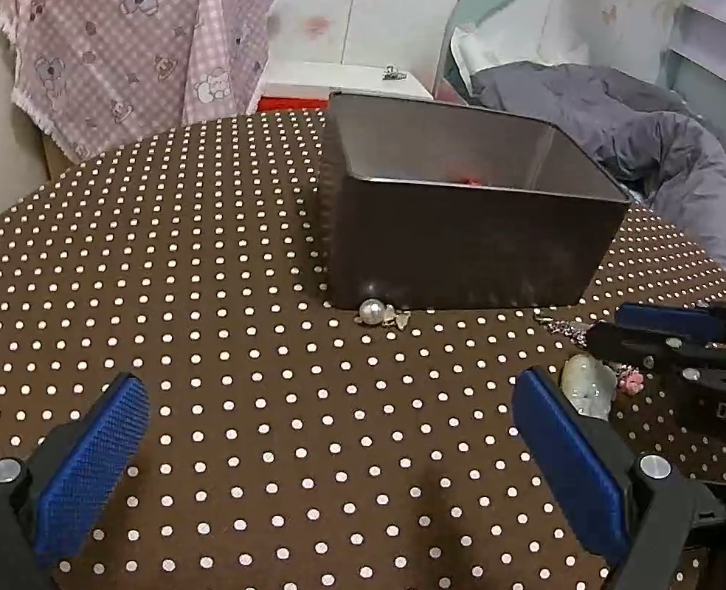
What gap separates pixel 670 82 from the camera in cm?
166.9

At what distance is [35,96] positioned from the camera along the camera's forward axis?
735mm

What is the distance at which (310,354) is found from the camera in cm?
18.4

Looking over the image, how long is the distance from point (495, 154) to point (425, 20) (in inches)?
59.16

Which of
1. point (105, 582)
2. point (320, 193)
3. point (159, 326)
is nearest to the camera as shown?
point (105, 582)

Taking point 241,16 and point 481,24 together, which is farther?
point 481,24

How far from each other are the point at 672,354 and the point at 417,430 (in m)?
0.105

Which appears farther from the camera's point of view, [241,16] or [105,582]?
[241,16]

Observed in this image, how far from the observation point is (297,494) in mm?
140

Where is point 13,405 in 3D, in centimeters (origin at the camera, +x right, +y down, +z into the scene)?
(-13.1, 4.7, 13.2)

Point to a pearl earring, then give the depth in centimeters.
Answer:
(378, 312), 19.7 centimeters

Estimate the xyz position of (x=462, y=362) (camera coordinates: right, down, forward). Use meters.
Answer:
(0.043, 0.030, 0.194)

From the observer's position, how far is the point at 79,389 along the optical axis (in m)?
0.148

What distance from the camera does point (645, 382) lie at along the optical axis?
0.654 feet

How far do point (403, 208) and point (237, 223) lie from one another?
0.107 m

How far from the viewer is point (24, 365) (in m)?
0.146

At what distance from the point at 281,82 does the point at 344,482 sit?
1368mm

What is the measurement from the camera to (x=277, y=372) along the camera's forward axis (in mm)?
175
